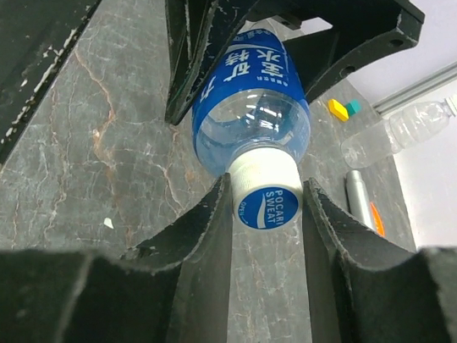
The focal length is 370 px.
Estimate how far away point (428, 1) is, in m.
0.80
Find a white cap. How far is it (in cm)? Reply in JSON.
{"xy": [266, 184], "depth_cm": 13.4}
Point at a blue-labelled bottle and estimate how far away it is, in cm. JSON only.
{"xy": [251, 112], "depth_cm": 16.5}
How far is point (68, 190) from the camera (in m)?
0.25
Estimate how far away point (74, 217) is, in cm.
24.7
